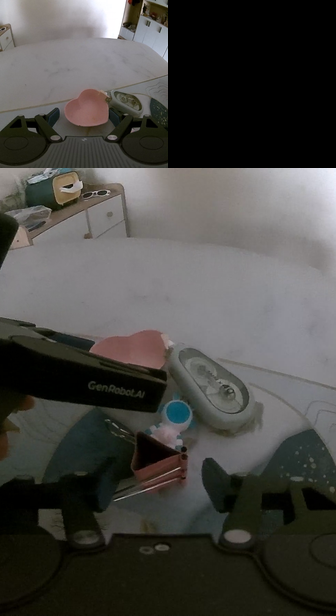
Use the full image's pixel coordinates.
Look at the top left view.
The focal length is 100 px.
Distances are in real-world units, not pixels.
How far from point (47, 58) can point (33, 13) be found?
2.391ft

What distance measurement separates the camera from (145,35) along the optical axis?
1679 millimetres

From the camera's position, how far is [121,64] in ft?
0.858

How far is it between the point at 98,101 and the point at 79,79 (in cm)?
7.6

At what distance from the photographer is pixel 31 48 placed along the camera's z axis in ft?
0.971

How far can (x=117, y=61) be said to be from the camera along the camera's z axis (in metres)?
0.272

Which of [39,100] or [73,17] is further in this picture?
[73,17]

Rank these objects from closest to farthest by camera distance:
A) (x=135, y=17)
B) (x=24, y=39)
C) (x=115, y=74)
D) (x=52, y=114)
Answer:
1. (x=52, y=114)
2. (x=115, y=74)
3. (x=24, y=39)
4. (x=135, y=17)

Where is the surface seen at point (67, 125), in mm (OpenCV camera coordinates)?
(-26, 66, 140)

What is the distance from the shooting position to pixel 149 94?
0.196m

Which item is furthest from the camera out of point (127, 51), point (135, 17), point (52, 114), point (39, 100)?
point (135, 17)

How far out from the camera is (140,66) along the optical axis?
26.9 cm

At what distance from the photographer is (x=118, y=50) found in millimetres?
325

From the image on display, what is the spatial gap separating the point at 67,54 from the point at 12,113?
214 mm

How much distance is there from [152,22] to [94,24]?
1.571m

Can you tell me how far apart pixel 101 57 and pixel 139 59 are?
0.159 metres

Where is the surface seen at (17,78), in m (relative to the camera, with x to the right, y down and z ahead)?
(-0.159, -0.014, 0.191)

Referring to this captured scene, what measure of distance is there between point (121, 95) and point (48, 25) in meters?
0.952

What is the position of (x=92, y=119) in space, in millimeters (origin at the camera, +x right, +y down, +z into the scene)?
(12, 51, 129)

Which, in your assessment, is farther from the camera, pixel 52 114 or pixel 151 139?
pixel 52 114

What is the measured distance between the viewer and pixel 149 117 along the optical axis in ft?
0.250

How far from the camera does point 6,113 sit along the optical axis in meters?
0.129

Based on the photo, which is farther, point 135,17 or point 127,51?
point 135,17
